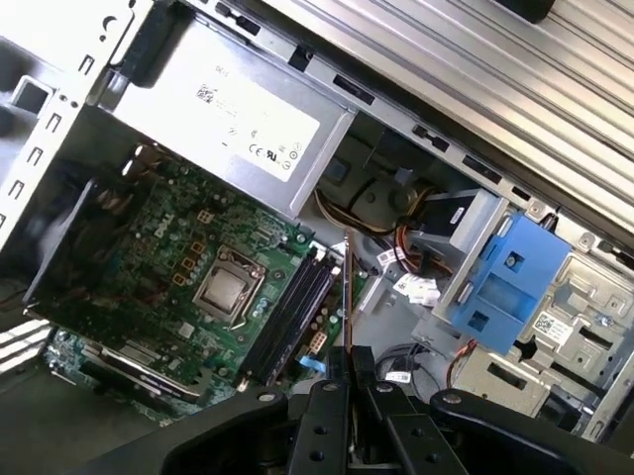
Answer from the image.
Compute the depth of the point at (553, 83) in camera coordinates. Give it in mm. approximately 397 mm
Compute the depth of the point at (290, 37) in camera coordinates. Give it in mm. approximately 225 mm
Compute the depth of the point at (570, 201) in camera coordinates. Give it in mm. approximately 239 mm
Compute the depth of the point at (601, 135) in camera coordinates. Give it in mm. approximately 403 mm
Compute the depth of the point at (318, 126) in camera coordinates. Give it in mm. approximately 242 mm
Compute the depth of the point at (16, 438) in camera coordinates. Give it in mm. approximately 304 mm
